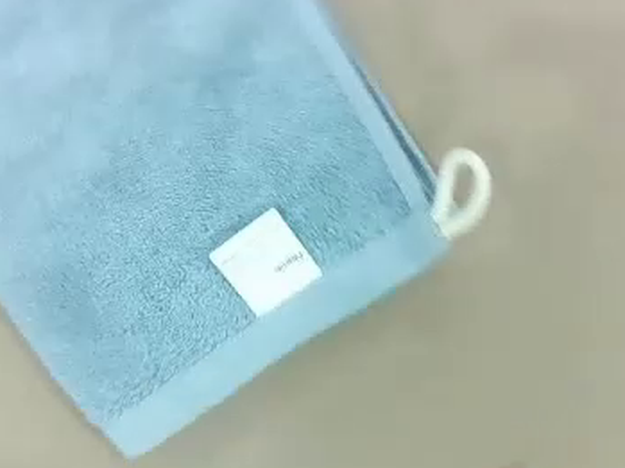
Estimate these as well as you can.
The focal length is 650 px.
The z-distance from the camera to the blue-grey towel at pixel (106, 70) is 9 inches.
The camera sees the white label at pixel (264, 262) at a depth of 10 inches.
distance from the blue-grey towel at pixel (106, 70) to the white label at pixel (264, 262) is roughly 4 inches
